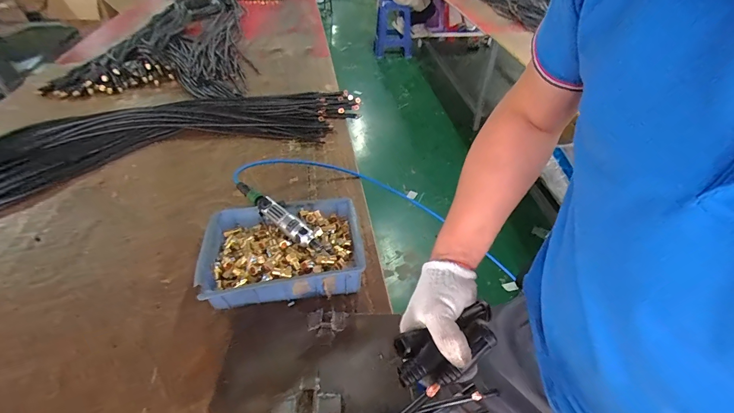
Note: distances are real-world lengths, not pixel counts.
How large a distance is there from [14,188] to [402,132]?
2.22 meters

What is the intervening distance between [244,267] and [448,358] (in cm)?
42.0

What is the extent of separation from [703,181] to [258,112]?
1.17m

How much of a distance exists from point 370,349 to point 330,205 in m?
0.32

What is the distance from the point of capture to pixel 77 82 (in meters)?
1.35

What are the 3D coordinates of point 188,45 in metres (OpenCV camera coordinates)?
(-0.857, -0.772, 1.667)

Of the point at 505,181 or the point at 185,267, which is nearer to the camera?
the point at 505,181

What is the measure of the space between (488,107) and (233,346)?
2.48 metres

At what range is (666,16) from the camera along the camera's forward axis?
0.20 m

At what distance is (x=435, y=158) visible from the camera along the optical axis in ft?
7.89

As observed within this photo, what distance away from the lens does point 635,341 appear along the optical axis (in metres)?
0.24

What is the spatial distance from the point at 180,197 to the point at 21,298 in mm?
358

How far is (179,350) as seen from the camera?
59.4cm

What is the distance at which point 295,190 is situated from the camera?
0.94 meters

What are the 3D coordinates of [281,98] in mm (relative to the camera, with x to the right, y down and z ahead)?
(-309, -392, 1262)

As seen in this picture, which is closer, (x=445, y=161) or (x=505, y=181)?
(x=505, y=181)

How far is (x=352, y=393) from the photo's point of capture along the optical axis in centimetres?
53.5

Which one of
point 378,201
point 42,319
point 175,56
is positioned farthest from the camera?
point 378,201

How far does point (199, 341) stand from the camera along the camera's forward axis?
611mm

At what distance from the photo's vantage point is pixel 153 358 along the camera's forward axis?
58.0 cm

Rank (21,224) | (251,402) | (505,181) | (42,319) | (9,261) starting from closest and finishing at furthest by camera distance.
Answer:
(505,181)
(251,402)
(42,319)
(9,261)
(21,224)

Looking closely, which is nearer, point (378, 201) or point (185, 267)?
point (185, 267)

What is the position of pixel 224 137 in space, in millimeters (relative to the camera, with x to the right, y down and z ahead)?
(-451, -220, 1104)
